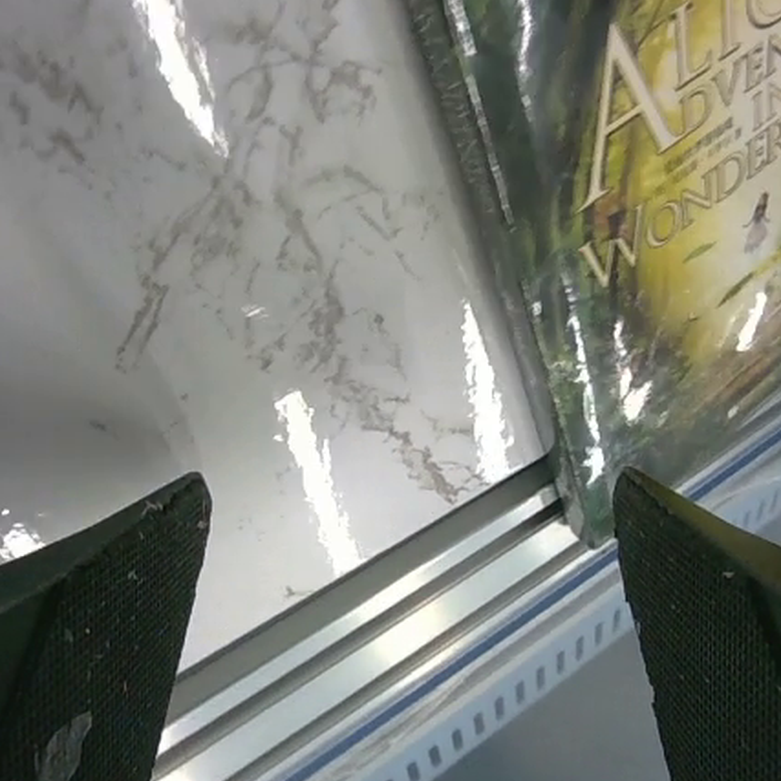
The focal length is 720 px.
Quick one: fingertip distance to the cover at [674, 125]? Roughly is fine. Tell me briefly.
From the fingertips, the distance to the cover at [674, 125] comes to 10 cm.
